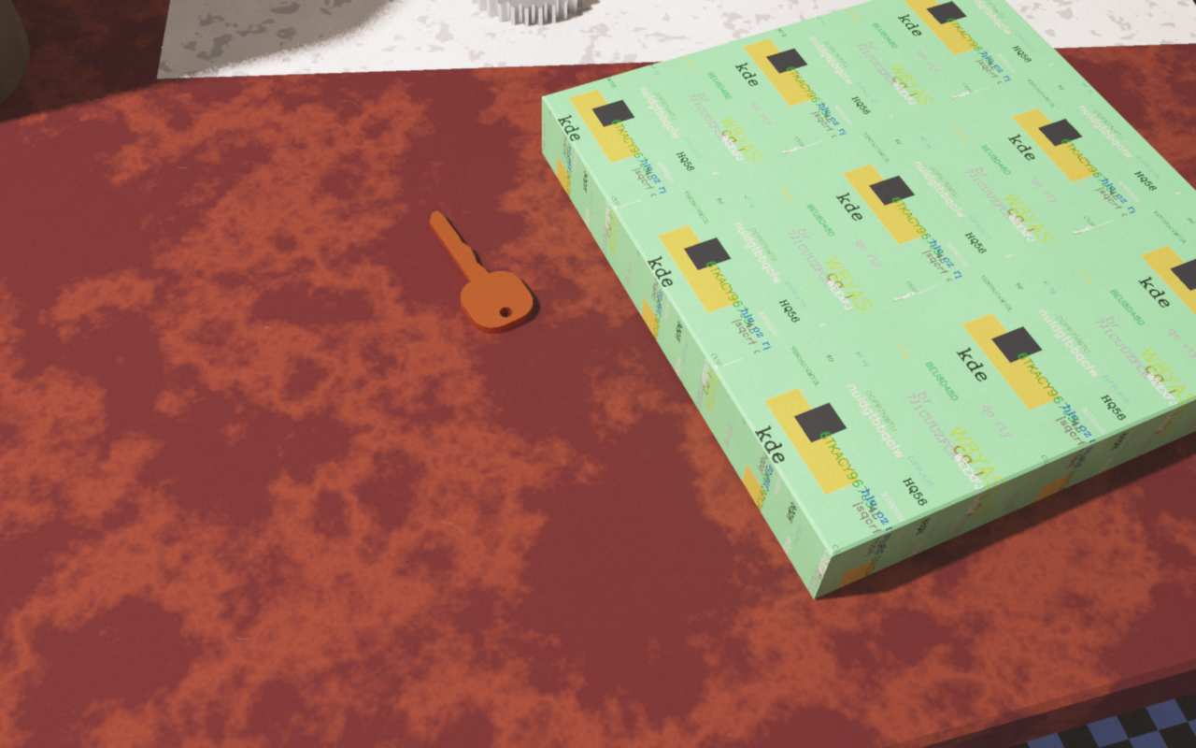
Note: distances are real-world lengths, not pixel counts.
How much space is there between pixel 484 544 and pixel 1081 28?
30.5cm

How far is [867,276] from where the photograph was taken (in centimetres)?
35.2

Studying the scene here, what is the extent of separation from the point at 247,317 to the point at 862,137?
0.198 m

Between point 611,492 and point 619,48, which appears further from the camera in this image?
point 619,48

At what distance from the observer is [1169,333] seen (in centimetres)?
34.3

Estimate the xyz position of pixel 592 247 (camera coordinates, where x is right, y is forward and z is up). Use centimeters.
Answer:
(-0.2, 39.0, 4.0)

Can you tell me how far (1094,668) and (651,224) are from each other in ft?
0.557

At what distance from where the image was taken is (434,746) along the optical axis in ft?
0.972

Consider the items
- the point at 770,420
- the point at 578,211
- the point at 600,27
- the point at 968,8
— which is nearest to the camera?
the point at 770,420

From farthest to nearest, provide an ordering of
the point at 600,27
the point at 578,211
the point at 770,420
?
1. the point at 600,27
2. the point at 578,211
3. the point at 770,420

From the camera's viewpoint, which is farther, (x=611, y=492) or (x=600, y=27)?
(x=600, y=27)

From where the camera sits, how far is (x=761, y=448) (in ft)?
1.048

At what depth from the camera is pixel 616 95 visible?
0.392 metres

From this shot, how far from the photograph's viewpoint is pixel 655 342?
36.9 centimetres

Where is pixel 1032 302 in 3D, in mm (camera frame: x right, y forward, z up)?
(124, 348, 20)

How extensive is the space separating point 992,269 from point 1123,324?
3.9 cm

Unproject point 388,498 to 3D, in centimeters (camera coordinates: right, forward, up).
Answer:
(-5.7, 33.5, -3.4)

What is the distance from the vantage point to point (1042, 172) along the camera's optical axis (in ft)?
1.241

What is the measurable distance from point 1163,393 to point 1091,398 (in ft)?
0.067

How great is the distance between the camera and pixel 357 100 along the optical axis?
1.393 ft

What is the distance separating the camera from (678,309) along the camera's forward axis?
0.343 m

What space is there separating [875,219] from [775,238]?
32mm

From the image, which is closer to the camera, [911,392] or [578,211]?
[911,392]
